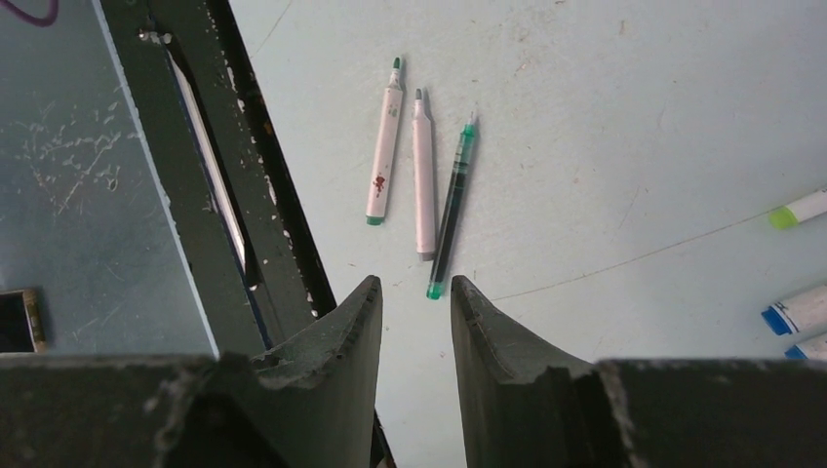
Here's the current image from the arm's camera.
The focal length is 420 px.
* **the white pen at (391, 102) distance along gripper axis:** 16cm
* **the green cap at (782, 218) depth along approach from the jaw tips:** 5cm
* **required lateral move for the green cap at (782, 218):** right
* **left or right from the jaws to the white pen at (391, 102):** left
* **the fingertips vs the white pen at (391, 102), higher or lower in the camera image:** lower
